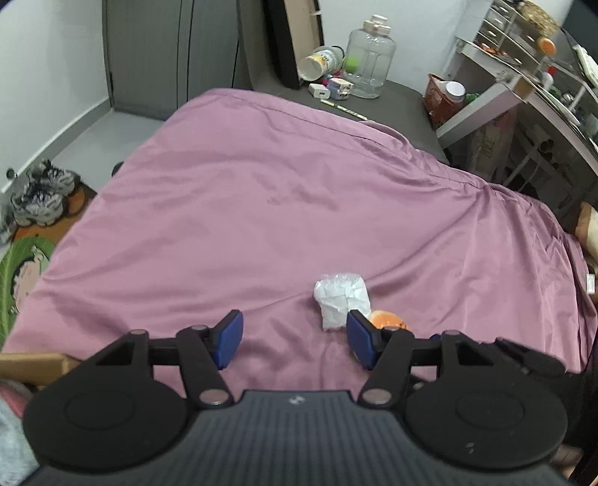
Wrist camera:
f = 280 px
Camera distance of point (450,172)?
42.0cm.
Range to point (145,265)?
I'd say 22.9cm.
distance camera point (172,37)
Roughly 78.3cm from the viewpoint.
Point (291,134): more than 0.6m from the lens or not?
No
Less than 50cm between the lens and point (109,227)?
Yes
